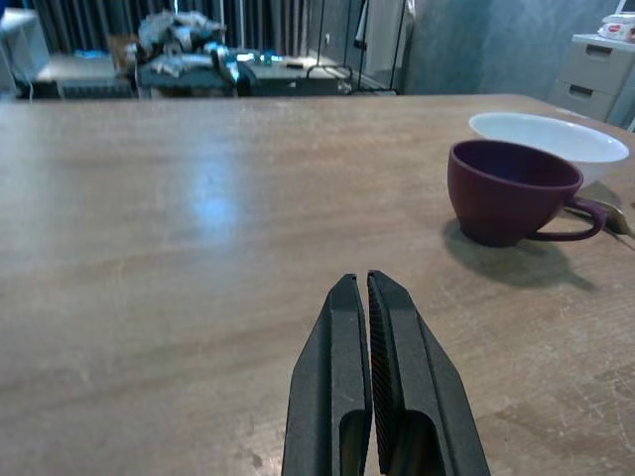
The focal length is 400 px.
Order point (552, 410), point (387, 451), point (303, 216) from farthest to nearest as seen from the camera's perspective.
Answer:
point (303, 216), point (552, 410), point (387, 451)

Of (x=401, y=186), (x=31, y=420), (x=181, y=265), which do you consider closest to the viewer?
(x=31, y=420)

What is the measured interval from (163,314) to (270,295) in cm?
6.4

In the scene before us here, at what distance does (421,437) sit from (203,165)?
38.6 cm

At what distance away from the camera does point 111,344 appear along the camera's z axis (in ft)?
0.69

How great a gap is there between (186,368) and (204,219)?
14.7cm

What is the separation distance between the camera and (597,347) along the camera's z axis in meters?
0.23

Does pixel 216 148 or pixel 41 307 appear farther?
pixel 216 148

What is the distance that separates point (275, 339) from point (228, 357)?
0.088 ft

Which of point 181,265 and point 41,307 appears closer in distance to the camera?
point 41,307

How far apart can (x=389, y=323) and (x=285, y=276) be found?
0.622 ft

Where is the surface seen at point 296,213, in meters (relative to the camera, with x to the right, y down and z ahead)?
(-0.019, -0.017, 0.342)

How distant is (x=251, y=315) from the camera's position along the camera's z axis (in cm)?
23.4

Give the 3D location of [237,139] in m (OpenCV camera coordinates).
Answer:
(-0.099, -0.116, 0.486)

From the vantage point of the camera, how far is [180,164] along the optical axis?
0.41 meters

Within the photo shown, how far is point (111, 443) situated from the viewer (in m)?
0.17

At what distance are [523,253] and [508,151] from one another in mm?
92

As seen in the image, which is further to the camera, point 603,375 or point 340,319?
point 603,375

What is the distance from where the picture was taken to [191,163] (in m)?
0.41

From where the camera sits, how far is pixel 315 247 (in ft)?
0.98

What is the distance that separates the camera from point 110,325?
220 millimetres

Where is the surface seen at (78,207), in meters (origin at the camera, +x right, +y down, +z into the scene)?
(-0.196, -0.022, 0.324)

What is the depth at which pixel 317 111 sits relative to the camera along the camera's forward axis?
61.0cm
